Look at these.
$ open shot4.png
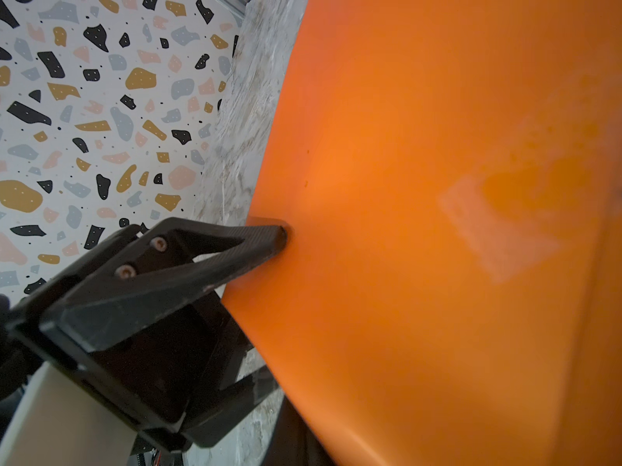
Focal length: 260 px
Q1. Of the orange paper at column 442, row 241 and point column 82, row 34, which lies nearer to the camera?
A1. The orange paper at column 442, row 241.

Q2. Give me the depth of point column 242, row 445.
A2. Around 233 millimeters.

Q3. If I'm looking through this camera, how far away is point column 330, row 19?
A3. Around 112 millimeters.

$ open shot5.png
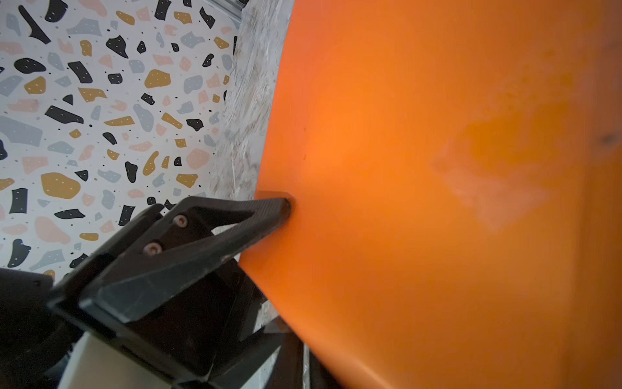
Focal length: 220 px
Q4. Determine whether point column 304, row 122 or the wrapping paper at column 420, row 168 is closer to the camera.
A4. The wrapping paper at column 420, row 168.

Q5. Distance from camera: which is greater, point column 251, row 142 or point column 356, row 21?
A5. Point column 251, row 142.

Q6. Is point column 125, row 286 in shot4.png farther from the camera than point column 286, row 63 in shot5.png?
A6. No.

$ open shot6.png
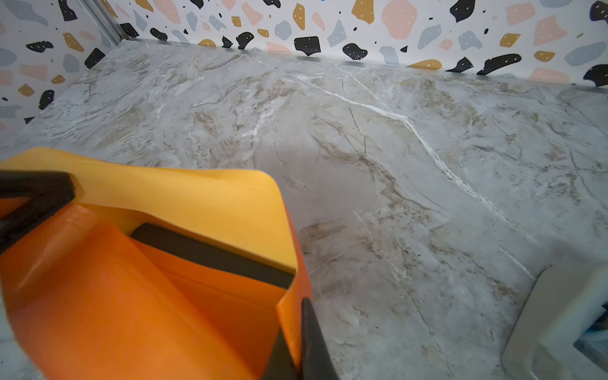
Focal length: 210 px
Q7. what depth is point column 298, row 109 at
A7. Around 365 millimeters.

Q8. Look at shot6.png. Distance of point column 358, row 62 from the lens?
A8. Around 435 millimeters.

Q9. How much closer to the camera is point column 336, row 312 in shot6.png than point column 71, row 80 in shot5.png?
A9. 265 millimeters.

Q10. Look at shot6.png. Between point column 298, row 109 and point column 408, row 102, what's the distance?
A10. Around 181 millimeters.

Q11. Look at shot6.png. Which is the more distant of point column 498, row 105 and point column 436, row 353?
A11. Point column 498, row 105.

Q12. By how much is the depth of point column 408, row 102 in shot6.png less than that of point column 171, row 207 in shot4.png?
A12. 293 millimeters.

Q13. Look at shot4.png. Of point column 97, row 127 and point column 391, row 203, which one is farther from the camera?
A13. Point column 97, row 127.

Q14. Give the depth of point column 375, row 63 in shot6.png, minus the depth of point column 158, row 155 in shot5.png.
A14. -159 millimeters.

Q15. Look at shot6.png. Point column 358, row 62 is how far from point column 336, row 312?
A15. Around 427 millimeters.

